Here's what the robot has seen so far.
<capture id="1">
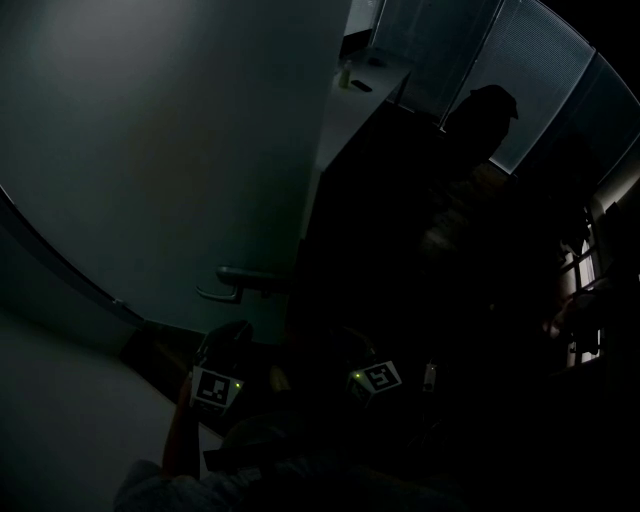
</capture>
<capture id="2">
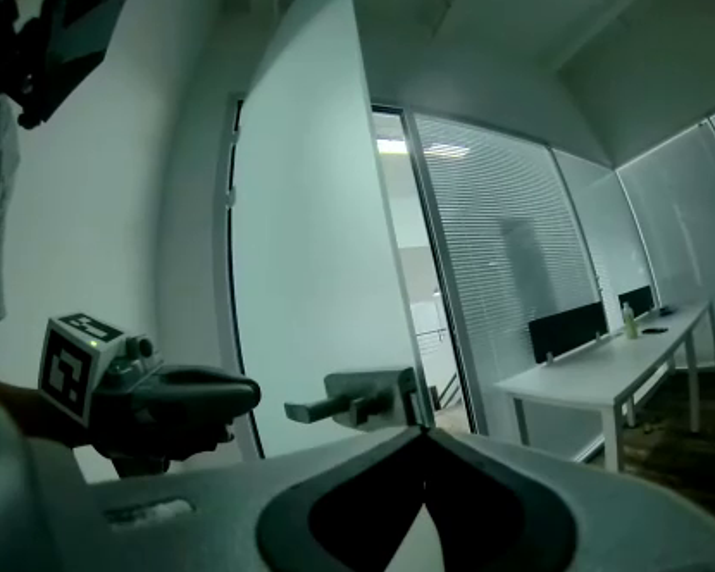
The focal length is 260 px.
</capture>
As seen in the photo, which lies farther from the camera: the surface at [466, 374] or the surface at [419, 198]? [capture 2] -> The surface at [419, 198]
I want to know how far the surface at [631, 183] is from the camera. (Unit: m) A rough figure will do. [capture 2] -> 1.6 m
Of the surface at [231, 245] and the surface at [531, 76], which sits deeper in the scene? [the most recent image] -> The surface at [531, 76]
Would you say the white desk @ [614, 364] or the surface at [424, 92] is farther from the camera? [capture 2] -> The surface at [424, 92]
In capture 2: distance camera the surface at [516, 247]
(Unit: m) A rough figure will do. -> 1.2 m
